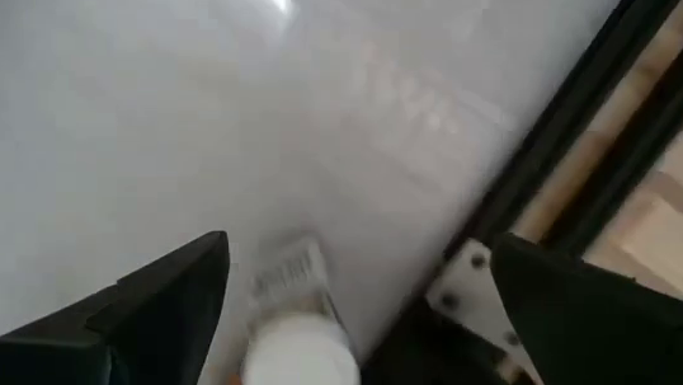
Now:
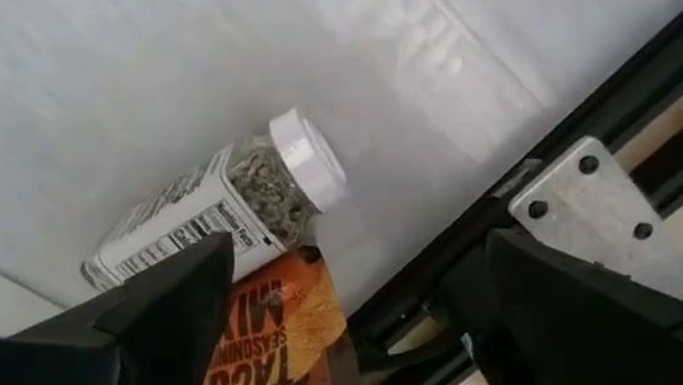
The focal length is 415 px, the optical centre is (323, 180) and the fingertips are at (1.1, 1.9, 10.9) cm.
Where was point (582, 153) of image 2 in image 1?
[471, 253]
